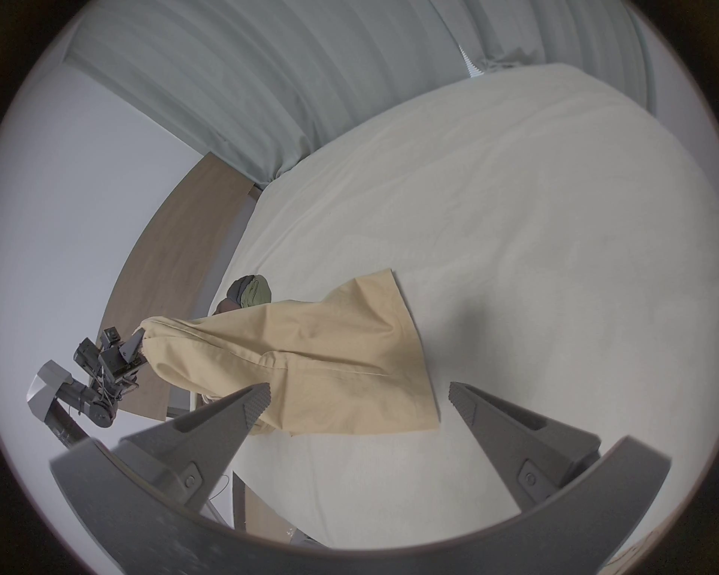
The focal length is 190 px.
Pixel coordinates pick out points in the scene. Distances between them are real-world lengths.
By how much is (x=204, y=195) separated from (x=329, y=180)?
2.786ft

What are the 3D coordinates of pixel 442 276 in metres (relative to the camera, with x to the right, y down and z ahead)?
(0.120, -0.016, 0.268)

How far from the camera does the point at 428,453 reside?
7.14 inches

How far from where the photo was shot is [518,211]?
0.233 meters

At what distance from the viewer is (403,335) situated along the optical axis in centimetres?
26.5

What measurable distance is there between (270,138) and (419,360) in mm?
1328

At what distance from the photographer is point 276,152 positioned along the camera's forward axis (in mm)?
991

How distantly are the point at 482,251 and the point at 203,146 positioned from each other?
61.56 inches

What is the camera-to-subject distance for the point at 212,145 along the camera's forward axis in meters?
0.862

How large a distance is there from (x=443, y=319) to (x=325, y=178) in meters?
0.660

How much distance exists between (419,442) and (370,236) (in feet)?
1.180

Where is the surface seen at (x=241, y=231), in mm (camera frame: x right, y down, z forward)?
(-734, -351, 1076)

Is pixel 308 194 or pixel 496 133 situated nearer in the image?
pixel 496 133

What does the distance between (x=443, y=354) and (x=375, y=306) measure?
12.0 centimetres

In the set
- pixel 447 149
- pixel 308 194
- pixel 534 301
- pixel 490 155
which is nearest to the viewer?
pixel 534 301

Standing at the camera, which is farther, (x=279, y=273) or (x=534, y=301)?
(x=279, y=273)

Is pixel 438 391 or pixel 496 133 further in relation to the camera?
pixel 496 133

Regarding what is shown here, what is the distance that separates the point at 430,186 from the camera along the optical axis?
1.176 ft

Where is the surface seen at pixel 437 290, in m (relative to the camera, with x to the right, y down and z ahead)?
(0.111, 0.003, 0.264)

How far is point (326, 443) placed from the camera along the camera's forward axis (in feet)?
0.846

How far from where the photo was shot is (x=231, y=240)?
1.010 m

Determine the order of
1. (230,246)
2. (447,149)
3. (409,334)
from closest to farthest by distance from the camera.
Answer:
(409,334) < (447,149) < (230,246)

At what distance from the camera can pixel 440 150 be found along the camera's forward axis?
388mm
